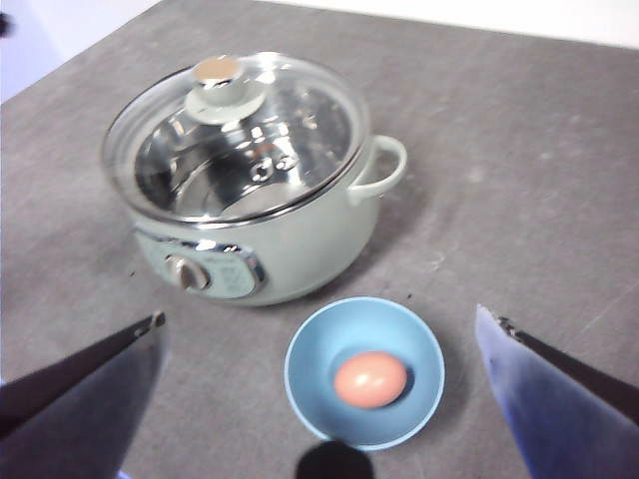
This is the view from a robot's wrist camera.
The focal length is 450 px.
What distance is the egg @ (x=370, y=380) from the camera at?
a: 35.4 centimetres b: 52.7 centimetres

a

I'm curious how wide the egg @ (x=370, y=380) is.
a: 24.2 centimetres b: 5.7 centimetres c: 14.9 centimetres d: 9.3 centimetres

b

